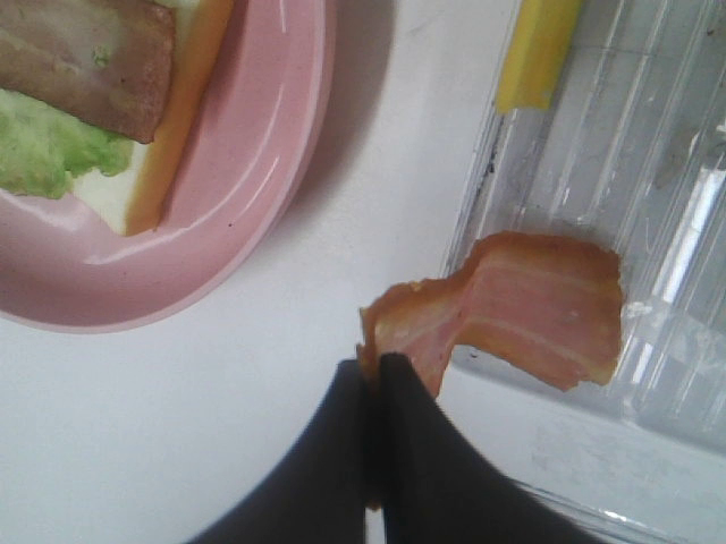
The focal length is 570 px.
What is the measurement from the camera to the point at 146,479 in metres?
0.25

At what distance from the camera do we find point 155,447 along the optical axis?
0.810 feet

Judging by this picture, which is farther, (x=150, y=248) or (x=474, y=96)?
(x=150, y=248)

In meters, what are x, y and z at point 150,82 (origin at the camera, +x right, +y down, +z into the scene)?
(-0.064, -0.051, 0.173)

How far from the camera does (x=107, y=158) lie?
0.620 feet

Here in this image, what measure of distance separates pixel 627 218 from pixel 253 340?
14.1cm

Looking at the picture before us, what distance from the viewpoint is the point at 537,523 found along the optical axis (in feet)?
0.20

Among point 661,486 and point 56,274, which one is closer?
point 661,486

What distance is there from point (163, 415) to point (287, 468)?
0.605 ft

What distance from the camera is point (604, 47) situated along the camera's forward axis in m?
0.17

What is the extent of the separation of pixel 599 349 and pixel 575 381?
0.046 ft

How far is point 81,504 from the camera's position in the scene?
0.27m

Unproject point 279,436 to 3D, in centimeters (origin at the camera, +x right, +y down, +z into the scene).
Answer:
(-3.4, 7.5, 23.0)

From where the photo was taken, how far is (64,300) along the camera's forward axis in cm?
21.3

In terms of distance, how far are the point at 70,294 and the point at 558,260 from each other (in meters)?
0.17

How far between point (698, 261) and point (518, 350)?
0.199 feet

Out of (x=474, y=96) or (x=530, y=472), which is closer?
(x=474, y=96)

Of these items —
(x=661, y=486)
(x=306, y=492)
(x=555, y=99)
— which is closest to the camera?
(x=306, y=492)

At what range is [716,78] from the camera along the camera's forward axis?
163mm

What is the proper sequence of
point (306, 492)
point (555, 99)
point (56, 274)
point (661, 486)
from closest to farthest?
point (306, 492), point (555, 99), point (661, 486), point (56, 274)

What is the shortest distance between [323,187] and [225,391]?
0.10 m

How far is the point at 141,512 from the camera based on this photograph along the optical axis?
0.847ft

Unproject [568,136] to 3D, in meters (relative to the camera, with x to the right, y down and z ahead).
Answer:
(0.064, -0.035, 0.176)
